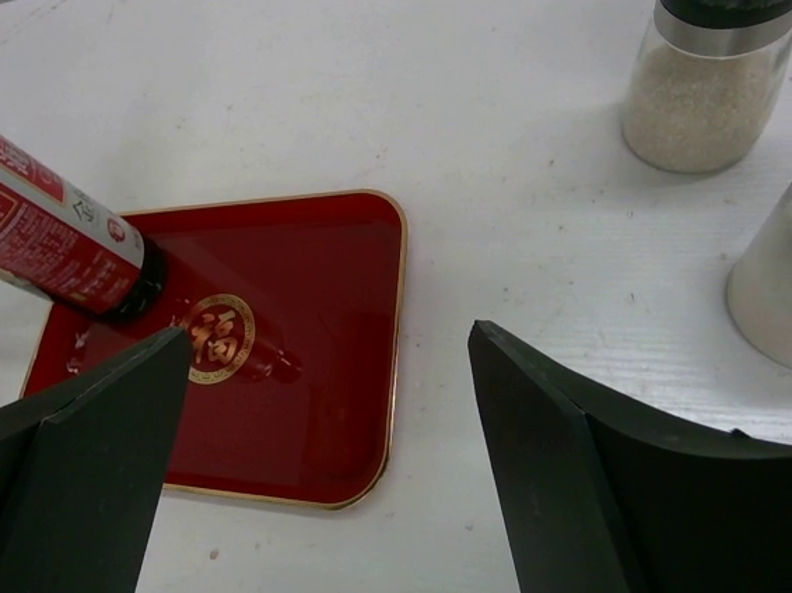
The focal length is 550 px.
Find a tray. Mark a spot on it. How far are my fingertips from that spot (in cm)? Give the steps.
Where the fingertips would meet: at (328, 336), depth ≈ 14.9 cm
Tray: at (286, 421), depth ≈ 28.9 cm
Forward = object depth - fingertip depth = 28.9 - 14.9 = 14.0 cm
Right of the fingertips ≈ -2.7 cm
Down from the fingertips ≈ 6.3 cm
Distance = sqrt(forward^2 + right^2 + down^2) = sqrt(14.0^2 + (-2.7)^2 + 6.3^2) = 15.6 cm
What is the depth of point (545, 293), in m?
0.273
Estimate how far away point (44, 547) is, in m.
0.079
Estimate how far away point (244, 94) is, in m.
0.409
